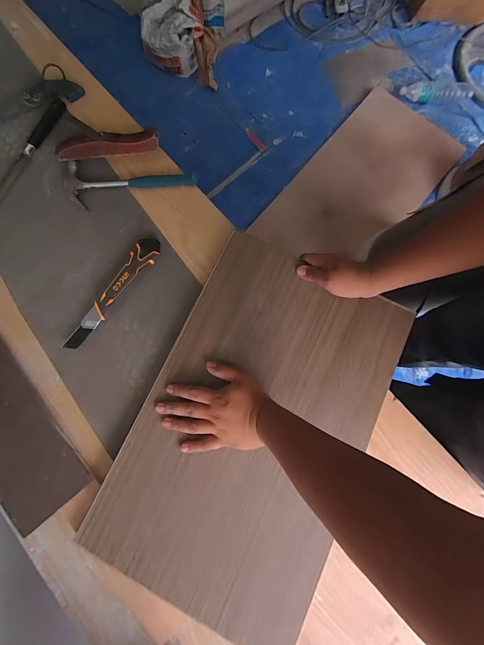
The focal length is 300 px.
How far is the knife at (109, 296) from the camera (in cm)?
53.5
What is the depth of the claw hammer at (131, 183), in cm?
57.3
